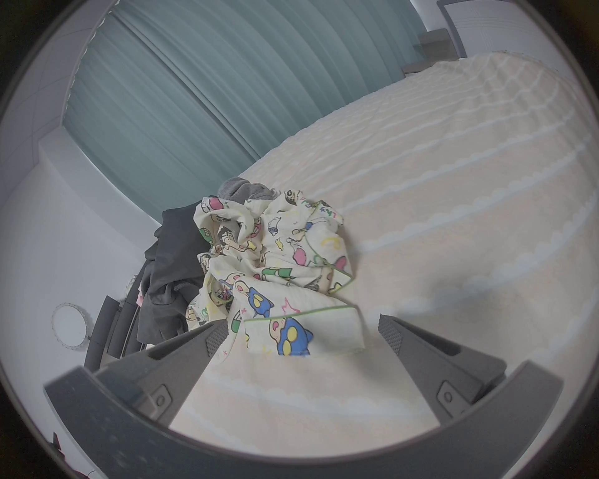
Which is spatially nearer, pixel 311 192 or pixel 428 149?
pixel 428 149

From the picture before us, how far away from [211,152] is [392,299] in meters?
1.558

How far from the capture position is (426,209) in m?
0.152

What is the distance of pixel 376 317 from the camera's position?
0.409 ft

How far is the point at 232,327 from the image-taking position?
208 millimetres

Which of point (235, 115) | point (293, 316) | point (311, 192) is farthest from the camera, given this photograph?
point (235, 115)

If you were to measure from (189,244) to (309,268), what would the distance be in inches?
7.90

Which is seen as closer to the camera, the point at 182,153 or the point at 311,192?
the point at 311,192

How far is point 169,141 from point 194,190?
1.765 ft

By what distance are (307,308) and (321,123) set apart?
0.820 meters

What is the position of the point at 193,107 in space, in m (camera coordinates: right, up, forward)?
(-0.811, 1.011, 0.873)

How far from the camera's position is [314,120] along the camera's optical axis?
1.028 meters

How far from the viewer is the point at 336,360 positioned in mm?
120

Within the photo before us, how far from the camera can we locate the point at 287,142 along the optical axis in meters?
0.784

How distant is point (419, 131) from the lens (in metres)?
0.234

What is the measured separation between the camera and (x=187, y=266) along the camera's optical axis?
0.735 ft

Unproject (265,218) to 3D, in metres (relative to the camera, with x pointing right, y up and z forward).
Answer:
(-0.062, 0.038, 0.291)

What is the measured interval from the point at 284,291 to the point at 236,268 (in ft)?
0.302

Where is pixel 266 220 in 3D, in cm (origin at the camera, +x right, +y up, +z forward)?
(-5.8, 3.3, 28.5)

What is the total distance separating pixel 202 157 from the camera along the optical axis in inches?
47.22

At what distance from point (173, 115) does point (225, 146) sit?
537 millimetres

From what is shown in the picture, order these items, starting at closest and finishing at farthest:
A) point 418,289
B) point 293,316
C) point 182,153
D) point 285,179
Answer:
point 418,289, point 293,316, point 285,179, point 182,153

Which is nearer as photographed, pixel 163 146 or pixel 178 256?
pixel 178 256
